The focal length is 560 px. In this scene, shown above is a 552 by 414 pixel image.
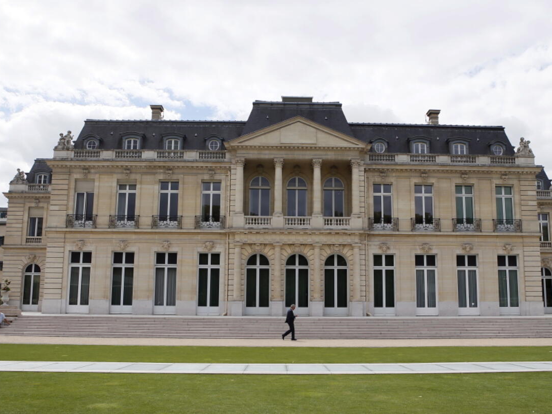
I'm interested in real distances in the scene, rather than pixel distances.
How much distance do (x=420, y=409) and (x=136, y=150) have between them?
3293 centimetres

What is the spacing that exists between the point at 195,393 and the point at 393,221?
29338 millimetres

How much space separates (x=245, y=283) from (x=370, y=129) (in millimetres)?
15051

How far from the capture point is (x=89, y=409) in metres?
10.1

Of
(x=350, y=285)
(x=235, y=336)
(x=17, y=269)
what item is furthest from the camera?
(x=17, y=269)

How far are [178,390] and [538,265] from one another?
3359 cm

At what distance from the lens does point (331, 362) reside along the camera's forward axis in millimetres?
17608

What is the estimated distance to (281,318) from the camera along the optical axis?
108 feet

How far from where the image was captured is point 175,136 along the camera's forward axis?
41128mm

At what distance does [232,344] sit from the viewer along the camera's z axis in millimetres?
24544

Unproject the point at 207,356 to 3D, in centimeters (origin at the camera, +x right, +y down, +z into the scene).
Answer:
(-237, 514, 1929)

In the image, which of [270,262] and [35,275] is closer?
[270,262]

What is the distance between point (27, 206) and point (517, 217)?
39202 millimetres

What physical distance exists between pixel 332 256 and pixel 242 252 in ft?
19.9

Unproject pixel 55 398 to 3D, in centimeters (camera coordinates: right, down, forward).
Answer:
(-431, 375, 1104)

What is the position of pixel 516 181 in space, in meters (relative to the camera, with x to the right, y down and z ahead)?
(17.29, -1.86, 39.81)

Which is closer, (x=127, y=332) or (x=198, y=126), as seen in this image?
(x=127, y=332)

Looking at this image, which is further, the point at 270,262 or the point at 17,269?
the point at 17,269

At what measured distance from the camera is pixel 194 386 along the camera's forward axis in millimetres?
12540

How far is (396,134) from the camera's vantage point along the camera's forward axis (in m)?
41.8

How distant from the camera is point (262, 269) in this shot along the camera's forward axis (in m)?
37.5

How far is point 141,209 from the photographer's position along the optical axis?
39169 millimetres

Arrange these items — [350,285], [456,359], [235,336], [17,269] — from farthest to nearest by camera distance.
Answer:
1. [17,269]
2. [350,285]
3. [235,336]
4. [456,359]
